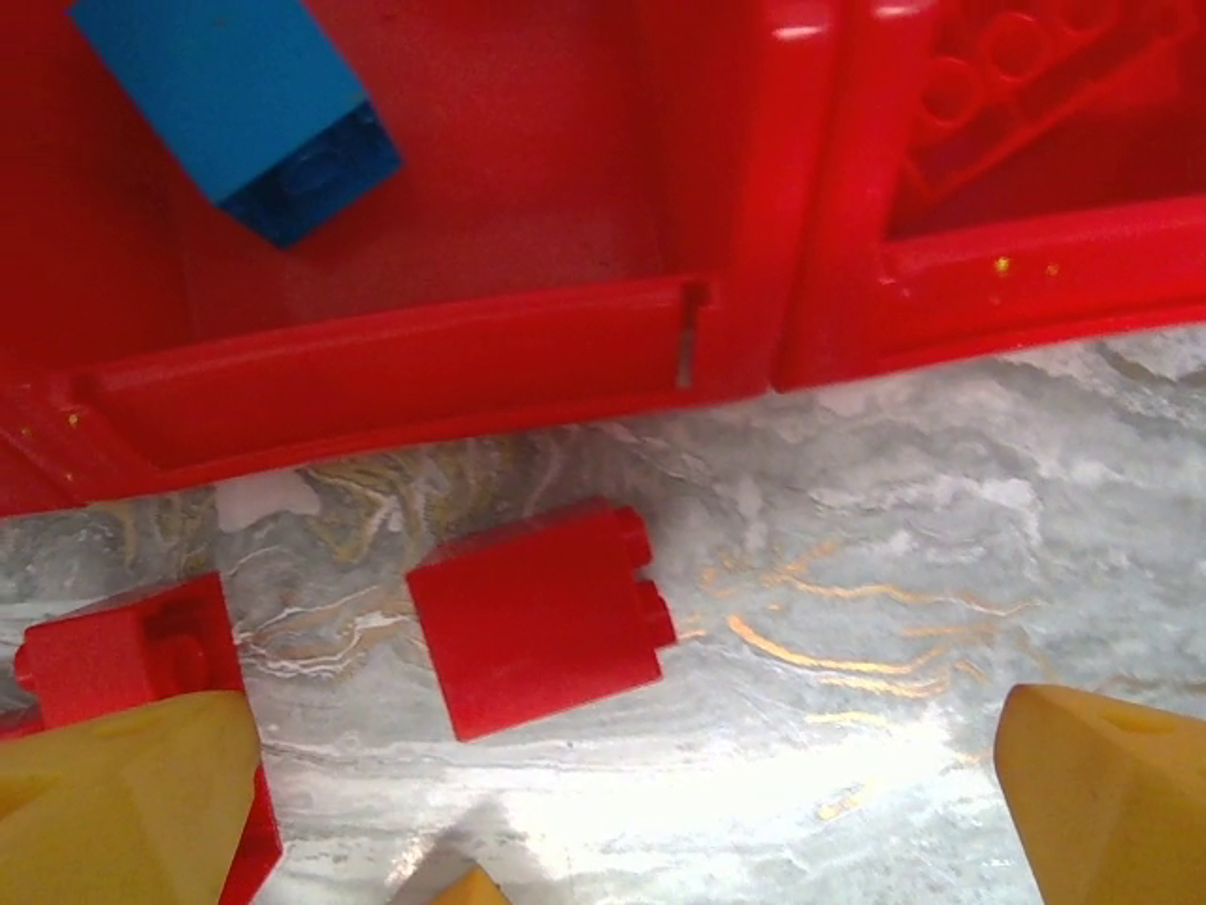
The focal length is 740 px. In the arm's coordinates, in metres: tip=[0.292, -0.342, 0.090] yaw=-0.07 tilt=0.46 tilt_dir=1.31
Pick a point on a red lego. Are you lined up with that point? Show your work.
Red lego: pixel (537, 619)
Where the gripper would land: (600, 648)
Error right in the picture: about -0.011 m
Error up in the picture: about 0.005 m
Picture right, in the arm's axes = (cos(yaw), sin(yaw)) = (cos(-0.07), sin(-0.07)) = (0.998, -0.070)
Picture up, in the arm's axes = (-sin(yaw), cos(yaw)) = (0.070, 0.998)
Move = error right * picture right + error up * picture up = -0.011 * (0.998, -0.070) + 0.005 * (0.070, 0.998) = (-0.011, 0.006) m
Target = tip + move = (0.292, -0.342) + (-0.011, 0.006) = (0.281, -0.336) m
Length of the move = sqrt((-0.011)^2 + 0.006^2) = 0.013 m
Lined up (within 0.02 m)? 0.013 < 0.02, so yes
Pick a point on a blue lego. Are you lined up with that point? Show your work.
Blue lego: pixel (245, 104)
Where the gripper would land: (600, 648)
Error right in the picture: about -0.060 m
Error up in the picture: about 0.092 m
Picture right, in the arm's axes = (cos(yaw), sin(yaw)) = (cos(-0.07), sin(-0.07)) = (0.998, -0.070)
Picture up, in the arm's axes = (-sin(yaw), cos(yaw)) = (0.070, 0.998)
Move = error right * picture right + error up * picture up = -0.060 * (0.998, -0.070) + 0.092 * (0.070, 0.998) = (-0.053, 0.096) m
Target = tip + move = (0.292, -0.342) + (-0.053, 0.096) = (0.239, -0.246) m
Length of the move = sqrt((-0.053)^2 + 0.096^2) = 0.110 m
Lined up (within 0.02 m)? 0.110 >= 0.02, so no
